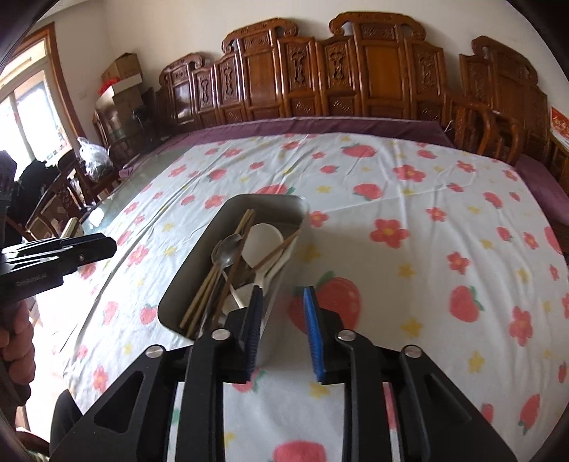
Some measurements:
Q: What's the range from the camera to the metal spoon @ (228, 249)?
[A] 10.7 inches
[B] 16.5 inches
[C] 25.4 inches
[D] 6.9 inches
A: [A] 10.7 inches
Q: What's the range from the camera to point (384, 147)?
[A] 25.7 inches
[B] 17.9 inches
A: [B] 17.9 inches
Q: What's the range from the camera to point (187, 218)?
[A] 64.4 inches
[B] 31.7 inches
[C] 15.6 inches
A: [C] 15.6 inches
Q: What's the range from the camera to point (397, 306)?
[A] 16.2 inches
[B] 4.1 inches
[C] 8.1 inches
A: [C] 8.1 inches
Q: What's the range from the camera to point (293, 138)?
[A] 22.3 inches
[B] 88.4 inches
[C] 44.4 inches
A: [A] 22.3 inches
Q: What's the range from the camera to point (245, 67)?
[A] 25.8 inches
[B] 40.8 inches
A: [B] 40.8 inches
